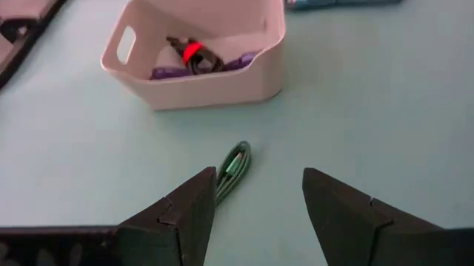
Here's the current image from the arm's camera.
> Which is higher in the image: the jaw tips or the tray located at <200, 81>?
The tray located at <200, 81> is higher in the image.
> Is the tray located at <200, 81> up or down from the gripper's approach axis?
You'd move up.
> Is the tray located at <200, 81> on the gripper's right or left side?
Pretty sure it's left.
